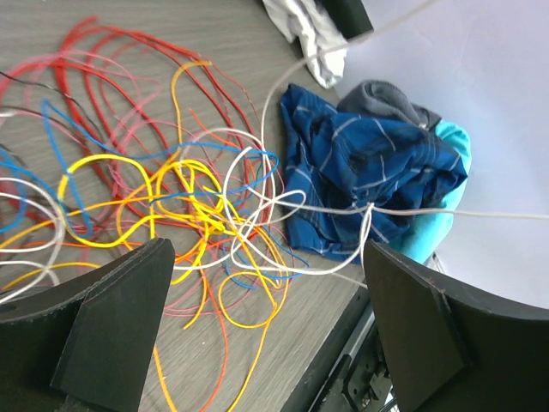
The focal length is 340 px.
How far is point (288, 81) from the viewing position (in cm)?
51.3

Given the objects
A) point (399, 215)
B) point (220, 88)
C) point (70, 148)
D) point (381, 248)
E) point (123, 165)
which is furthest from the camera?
point (399, 215)

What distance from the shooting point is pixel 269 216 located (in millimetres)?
394

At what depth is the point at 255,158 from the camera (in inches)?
16.15

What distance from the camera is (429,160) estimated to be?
0.41 metres

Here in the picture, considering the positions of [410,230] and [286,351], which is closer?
[286,351]

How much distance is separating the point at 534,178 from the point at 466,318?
61.6 cm

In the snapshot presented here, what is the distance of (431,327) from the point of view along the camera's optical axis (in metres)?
0.09

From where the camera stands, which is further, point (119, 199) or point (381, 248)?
point (119, 199)

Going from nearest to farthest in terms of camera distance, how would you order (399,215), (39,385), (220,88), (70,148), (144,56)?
(39,385)
(70,148)
(144,56)
(220,88)
(399,215)

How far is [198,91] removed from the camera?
0.38m

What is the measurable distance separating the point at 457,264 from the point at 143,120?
2.110ft

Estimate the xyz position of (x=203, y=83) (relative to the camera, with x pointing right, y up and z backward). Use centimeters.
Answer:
(-8.3, 14.3, -38.8)

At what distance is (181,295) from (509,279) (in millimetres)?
632

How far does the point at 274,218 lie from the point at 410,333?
306mm

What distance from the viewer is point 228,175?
367 millimetres

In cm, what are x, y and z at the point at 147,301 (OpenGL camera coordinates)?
(-4.5, -3.3, -11.9)

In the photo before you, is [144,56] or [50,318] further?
[144,56]

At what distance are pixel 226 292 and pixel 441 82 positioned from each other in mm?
500

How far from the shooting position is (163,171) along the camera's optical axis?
310 mm

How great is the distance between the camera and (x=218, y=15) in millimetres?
444

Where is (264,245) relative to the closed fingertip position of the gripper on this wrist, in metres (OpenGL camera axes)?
(-0.009, -0.024, -0.231)

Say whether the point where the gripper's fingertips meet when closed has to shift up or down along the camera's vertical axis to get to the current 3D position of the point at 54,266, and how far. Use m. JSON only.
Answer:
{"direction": "down", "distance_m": 0.023}

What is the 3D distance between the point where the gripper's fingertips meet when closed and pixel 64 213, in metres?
0.18

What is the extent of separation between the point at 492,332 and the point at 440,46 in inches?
23.79

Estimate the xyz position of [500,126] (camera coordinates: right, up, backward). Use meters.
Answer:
(0.367, 0.132, -0.543)

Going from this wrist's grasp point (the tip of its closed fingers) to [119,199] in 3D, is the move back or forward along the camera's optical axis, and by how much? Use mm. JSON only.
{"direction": "forward", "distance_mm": 129}
